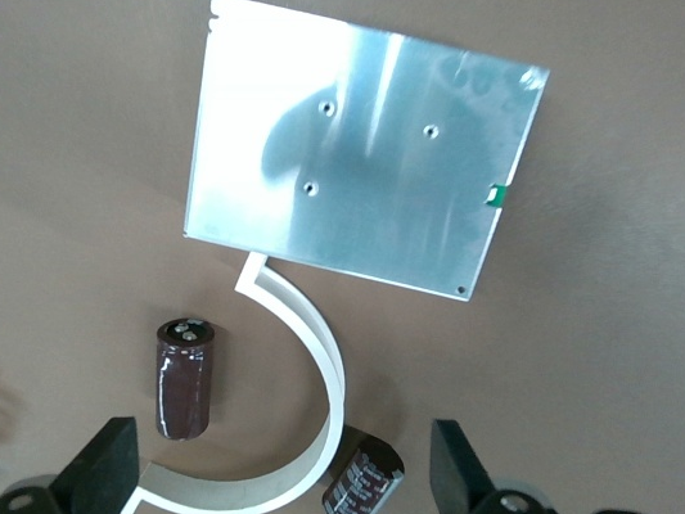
Prompt: Measure the width of the dark cylindrical capacitor located at <184, 339> from the image. Measure in cm. Roughly is fine. Spell it out.
Response: Three centimetres

Prompt: Guess how far the dark electrolytic capacitor located at <372, 474> is from the lens. Measure in cm. Roughly is fine. Spell it out.
Response: Twenty-seven centimetres

Prompt: The dark cylindrical capacitor located at <184, 339> — depth (cm)? Roughly is fine. Spell it out.
Response: Twenty-six centimetres

Prompt: What is the true length of the dark cylindrical capacitor located at <184, 339>, not its size in pixels (cm)? Roughly is fine. Spell it out.
Response: Seven centimetres

